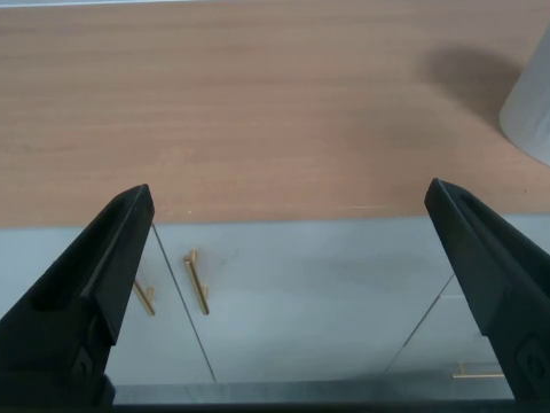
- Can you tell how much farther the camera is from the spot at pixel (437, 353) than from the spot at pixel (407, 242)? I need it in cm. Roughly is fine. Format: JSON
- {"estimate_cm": 39}
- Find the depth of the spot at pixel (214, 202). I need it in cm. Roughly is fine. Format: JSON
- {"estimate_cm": 40}
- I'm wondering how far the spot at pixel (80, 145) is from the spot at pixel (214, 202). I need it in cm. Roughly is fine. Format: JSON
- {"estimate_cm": 21}
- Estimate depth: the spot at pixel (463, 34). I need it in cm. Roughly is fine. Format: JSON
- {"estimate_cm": 73}
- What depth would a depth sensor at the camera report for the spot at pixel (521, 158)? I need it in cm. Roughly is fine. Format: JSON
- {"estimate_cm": 47}
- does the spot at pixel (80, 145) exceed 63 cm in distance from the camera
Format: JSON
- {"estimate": false}
